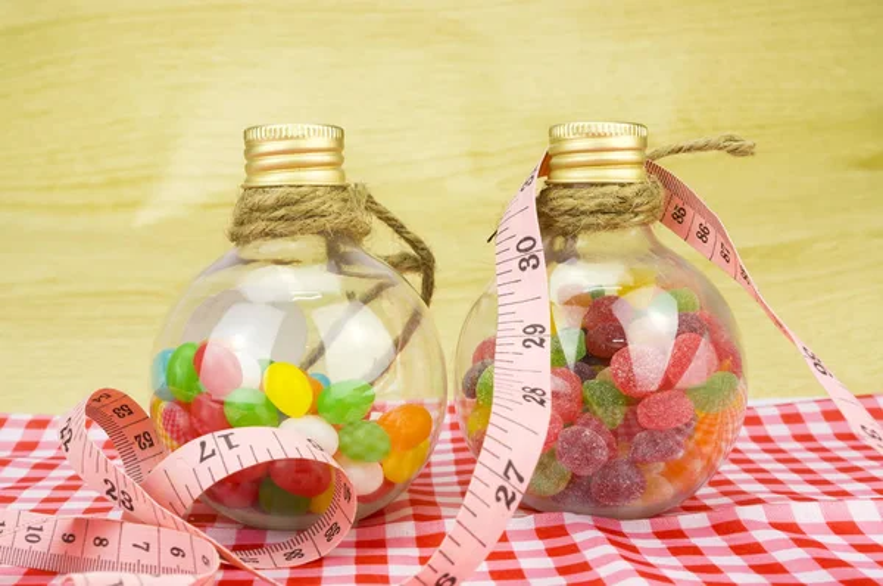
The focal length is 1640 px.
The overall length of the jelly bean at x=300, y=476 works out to 0.018 m.
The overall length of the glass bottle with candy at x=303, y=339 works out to 0.117 m.
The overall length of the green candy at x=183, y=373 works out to 0.017 m.
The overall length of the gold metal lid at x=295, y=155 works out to 0.029 m.
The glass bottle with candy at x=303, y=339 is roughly 0.083 m across.
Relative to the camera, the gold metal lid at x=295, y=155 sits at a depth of 0.490 m.
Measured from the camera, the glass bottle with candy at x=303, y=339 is 0.477 m away.
